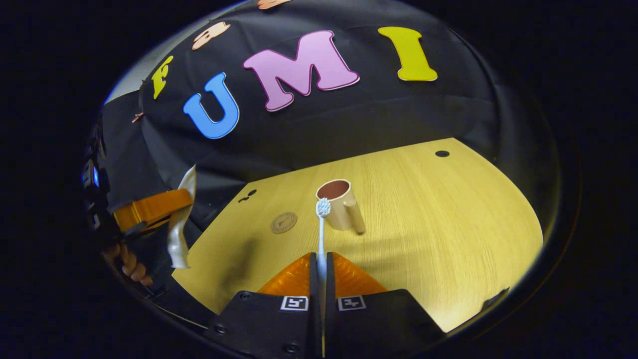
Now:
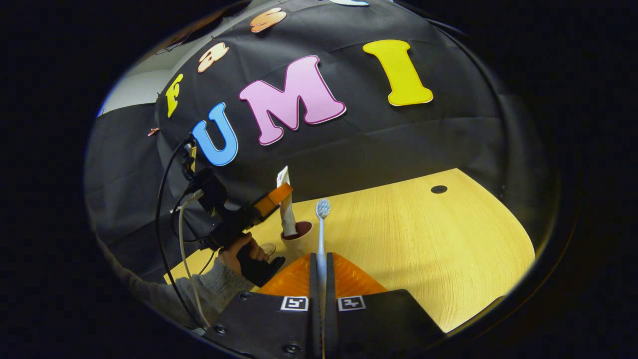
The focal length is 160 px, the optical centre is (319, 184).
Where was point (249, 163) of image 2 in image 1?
[250, 132]
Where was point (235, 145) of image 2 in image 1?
[235, 114]
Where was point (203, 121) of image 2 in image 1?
[197, 94]
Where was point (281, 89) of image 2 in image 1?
[292, 57]
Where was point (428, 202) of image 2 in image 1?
[435, 163]
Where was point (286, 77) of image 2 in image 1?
[298, 47]
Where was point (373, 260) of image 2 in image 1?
[407, 209]
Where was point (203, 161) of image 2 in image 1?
[195, 136]
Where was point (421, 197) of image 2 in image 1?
[428, 159]
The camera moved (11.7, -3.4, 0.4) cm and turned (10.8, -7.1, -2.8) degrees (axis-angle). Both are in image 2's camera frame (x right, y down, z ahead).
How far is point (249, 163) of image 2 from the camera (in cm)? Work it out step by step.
Match in image 1: (250, 132)
Lens distortion: too large to triangulate
Estimated depth ≈ 66.4 cm
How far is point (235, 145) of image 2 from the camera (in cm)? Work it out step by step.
Match in image 1: (235, 114)
Lens distortion: too large to triangulate
Estimated depth ≈ 62.3 cm
